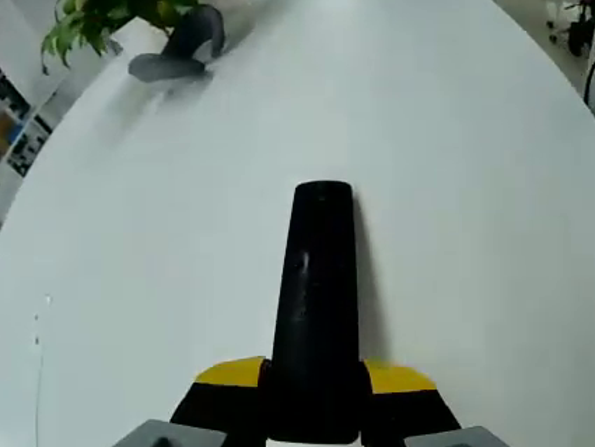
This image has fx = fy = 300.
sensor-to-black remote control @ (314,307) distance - 12.2 cm
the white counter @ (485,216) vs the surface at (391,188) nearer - The white counter @ (485,216)
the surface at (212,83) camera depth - 35.4 cm
